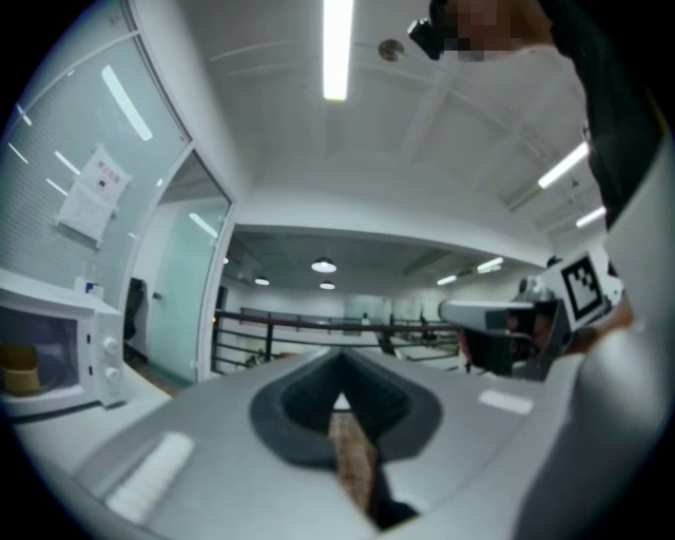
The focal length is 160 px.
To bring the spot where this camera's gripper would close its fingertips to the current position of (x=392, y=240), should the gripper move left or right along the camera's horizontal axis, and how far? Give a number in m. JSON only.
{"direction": "right", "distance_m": 0.754}

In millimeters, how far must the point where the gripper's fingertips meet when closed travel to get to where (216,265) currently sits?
2062

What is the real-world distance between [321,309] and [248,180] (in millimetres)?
5517

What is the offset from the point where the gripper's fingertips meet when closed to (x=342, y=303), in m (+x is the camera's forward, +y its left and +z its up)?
(6.596, -0.115, -1.347)

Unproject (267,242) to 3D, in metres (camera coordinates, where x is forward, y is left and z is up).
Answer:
(5.226, 2.516, 1.001)

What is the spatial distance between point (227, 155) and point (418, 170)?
3.022m

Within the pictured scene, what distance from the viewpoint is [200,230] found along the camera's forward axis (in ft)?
4.982

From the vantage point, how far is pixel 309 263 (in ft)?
22.910

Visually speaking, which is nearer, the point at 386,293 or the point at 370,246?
the point at 370,246

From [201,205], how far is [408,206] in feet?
9.026

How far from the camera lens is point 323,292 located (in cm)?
676.2

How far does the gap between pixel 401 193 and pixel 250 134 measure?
2.429m

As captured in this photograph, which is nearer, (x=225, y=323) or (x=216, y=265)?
(x=216, y=265)

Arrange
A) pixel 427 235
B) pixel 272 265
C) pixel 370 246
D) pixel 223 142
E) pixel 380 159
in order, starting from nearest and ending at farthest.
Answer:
pixel 223 142
pixel 427 235
pixel 380 159
pixel 370 246
pixel 272 265

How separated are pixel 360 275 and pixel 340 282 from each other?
3.106 ft

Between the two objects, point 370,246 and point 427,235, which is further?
point 370,246

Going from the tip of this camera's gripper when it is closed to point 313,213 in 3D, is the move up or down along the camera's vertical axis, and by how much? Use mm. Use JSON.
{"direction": "up", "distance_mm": 809}

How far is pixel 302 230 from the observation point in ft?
6.673

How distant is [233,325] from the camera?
597.5 cm

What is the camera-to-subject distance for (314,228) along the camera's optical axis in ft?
6.470

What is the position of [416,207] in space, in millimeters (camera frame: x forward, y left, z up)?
(2198, -1172, 972)

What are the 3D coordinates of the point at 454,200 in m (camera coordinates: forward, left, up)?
(2.362, -2.062, 1.258)

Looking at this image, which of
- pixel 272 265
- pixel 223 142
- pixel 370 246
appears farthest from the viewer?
pixel 272 265

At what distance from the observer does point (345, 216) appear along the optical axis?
2033 mm

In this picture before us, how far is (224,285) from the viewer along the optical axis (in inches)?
218.64

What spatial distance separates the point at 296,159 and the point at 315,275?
5.069 m

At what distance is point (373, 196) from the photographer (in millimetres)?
2181
